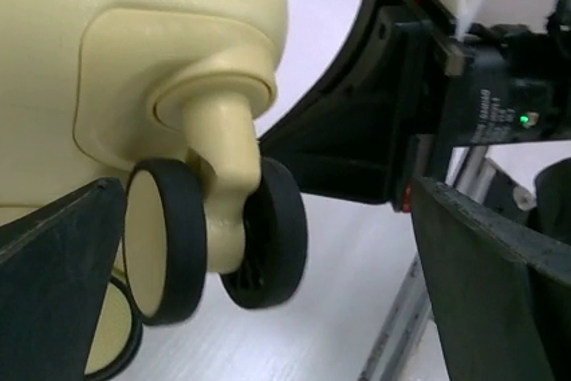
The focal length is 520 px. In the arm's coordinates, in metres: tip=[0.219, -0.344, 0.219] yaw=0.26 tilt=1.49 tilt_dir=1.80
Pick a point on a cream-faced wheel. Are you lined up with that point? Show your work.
Cream-faced wheel: pixel (115, 344)
Going straight down, the gripper lands at: (217, 223)
Gap right in the picture ≈ -0.002 m
Gap up in the picture ≈ -0.011 m
Picture right, in the arm's axes = (cos(yaw), sin(yaw)) = (cos(0.26), sin(0.26)) = (0.966, 0.257)
Picture up, in the arm's axes = (-sin(yaw), cos(yaw)) = (-0.257, 0.966)
Move = gap right × picture right + gap up × picture up = -0.002 × (0.966, 0.257) + (-0.011) × (-0.257, 0.966) = (0.001, -0.011) m
Target = tip + move = (0.219, -0.344) + (0.001, -0.011) = (0.220, -0.355) m
Length of the move = √(0.001² + (-0.011)²) = 0.011 m
Lined up (within 0.02 m)? 0.011 < 0.02, so yes
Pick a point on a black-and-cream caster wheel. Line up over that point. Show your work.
Black-and-cream caster wheel: pixel (268, 277)
Going straight down, the gripper lands at: (217, 223)
Gap right in the picture ≈ 0.019 m
Gap up in the picture ≈ -0.014 m
Picture right, in the arm's axes = (cos(yaw), sin(yaw)) = (cos(0.26), sin(0.26)) = (0.966, 0.257)
Picture up, in the arm's axes = (-sin(yaw), cos(yaw)) = (-0.257, 0.966)
Move = gap right × picture right + gap up × picture up = 0.019 × (0.966, 0.257) + (-0.014) × (-0.257, 0.966) = (0.022, -0.009) m
Target = tip + move = (0.219, -0.344) + (0.022, -0.009) = (0.241, -0.353) m
Length of the move = √(0.022² + (-0.009)²) = 0.024 m
Lined up before the move (within 0.02 m)? 0.024 ≥ 0.02, so no
